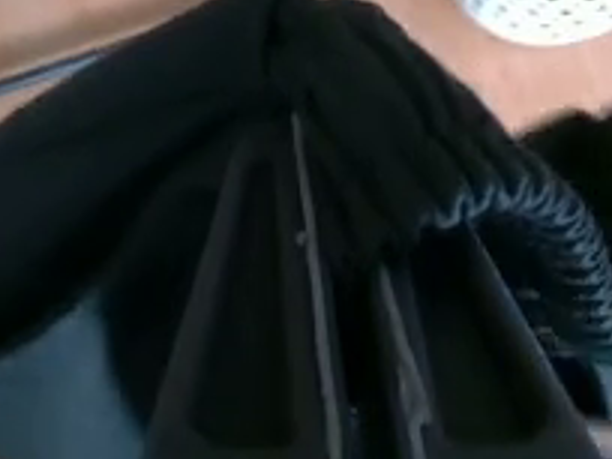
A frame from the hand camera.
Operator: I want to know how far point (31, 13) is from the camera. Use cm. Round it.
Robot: around 131 centimeters
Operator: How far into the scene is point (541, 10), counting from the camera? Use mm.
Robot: around 1263 millimeters
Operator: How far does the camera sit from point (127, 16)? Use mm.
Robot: around 1325 millimeters
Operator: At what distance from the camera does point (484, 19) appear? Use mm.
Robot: around 1363 millimeters
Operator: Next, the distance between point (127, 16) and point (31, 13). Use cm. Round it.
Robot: around 13 centimeters
